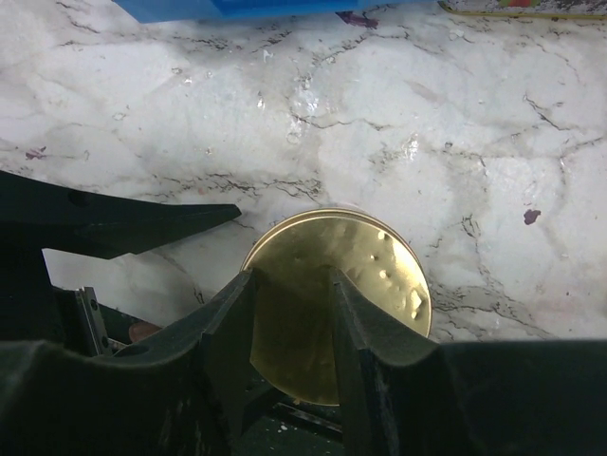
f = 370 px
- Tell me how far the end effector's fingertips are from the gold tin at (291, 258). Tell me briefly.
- My estimate: 8 mm.
